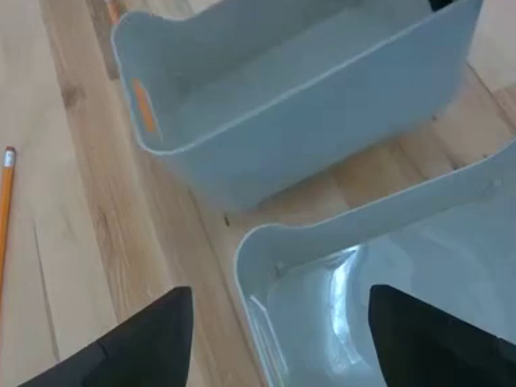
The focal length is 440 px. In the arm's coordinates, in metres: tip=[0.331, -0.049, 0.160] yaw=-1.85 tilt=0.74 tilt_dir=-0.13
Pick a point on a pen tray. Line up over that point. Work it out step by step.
Pen tray: pixel (496, 241)
Where the gripper would land: (293, 358)
Gap right in the image ≈ 0.131 m
Gap up in the image ≈ 0.070 m
Image right, in the arm's axes = (cos(yaw), sin(yaw)) = (cos(-1.85), sin(-1.85)) = (-0.276, -0.961)
Image up, in the arm's axes = (-sin(yaw), cos(yaw)) = (0.961, -0.276)
Move = gap right * image right + gap up * image up = 0.131 * (-0.276, -0.961) + 0.070 * (0.961, -0.276) = (0.031, -0.145) m
Target = tip + move = (0.331, -0.049) + (0.031, -0.145) = (0.362, -0.194) m
Distance to move = sqrt(0.031^2 + (-0.145)^2) = 0.148 m
Lined up to begin with (within 0.02 m)? 0.148 >= 0.02, so no
